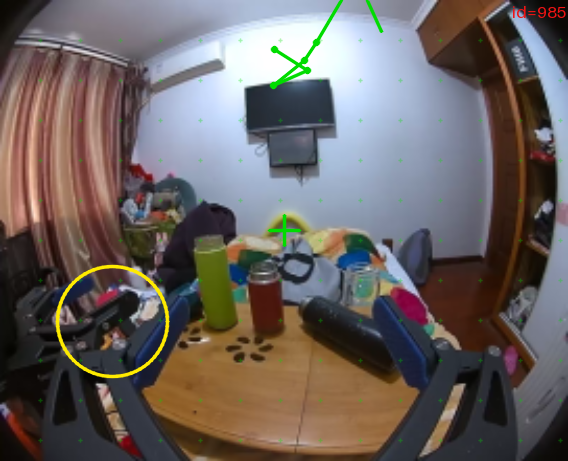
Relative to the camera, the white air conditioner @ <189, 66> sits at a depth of 1.53 m.
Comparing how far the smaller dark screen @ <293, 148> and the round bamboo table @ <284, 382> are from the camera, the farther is the smaller dark screen.
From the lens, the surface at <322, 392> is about 0.24 m away.
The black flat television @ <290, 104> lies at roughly 1.60 m from the camera.
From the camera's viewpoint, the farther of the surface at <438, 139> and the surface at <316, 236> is the surface at <438, 139>.
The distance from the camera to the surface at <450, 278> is 1.56 m.
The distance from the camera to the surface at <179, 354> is 0.32 m.
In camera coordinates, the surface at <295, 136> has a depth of 1.67 m.
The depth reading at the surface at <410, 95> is 1.42 m.
